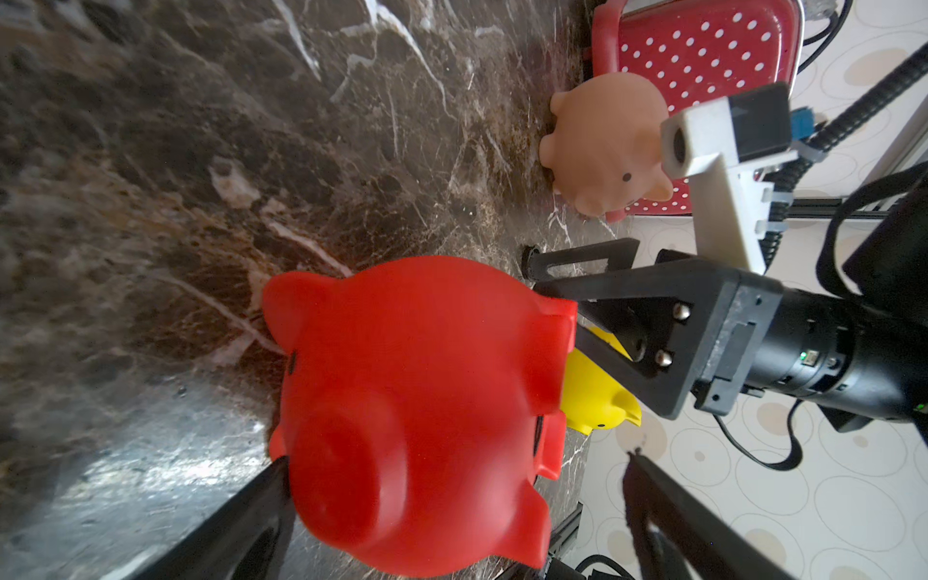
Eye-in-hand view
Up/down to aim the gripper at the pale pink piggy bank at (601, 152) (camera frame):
up
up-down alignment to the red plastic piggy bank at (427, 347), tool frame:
0.037 metres up
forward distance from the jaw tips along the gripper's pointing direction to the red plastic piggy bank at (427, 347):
0.008 metres
